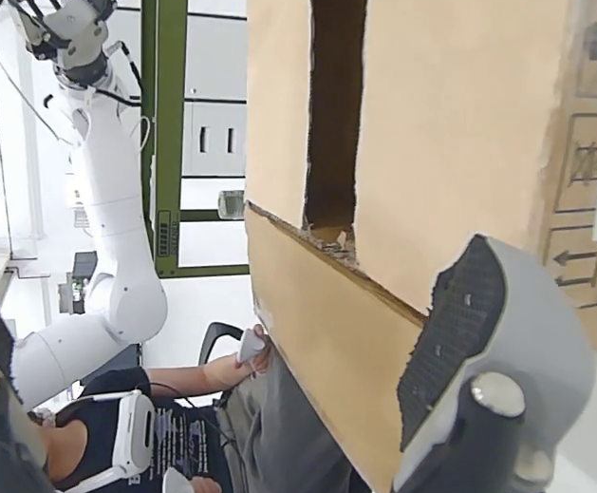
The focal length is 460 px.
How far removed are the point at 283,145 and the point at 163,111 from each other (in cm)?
54.9

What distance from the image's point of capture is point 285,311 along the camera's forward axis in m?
0.377

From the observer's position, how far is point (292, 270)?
0.351 m

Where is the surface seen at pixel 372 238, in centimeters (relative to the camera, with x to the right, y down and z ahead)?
(3.8, -0.4, 25.6)

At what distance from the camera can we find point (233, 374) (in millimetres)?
1059

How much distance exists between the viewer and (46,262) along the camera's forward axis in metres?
6.348

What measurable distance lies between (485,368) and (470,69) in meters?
0.131

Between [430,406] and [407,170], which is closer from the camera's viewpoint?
[430,406]

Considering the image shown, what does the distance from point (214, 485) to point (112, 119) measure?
2.351 ft

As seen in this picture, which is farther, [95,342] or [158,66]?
[158,66]

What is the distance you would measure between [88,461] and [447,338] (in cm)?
96.1

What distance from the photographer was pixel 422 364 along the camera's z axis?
97 millimetres

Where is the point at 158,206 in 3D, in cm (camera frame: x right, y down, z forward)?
(-28.8, -8.0, 88.7)

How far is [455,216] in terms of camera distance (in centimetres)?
19.3

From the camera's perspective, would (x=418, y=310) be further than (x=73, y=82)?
No

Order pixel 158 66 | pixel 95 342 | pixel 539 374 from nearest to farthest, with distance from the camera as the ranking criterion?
1. pixel 539 374
2. pixel 95 342
3. pixel 158 66

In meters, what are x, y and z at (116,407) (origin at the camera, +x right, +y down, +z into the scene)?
(-0.388, 0.343, 0.908)

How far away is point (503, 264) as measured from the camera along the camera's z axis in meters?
0.094

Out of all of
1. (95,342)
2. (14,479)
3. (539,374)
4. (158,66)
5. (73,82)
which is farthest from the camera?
(158,66)

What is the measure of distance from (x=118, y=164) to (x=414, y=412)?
1.965 feet

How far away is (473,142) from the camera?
0.180 meters

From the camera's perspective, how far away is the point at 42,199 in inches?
243.67

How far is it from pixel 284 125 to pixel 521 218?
21.6 centimetres
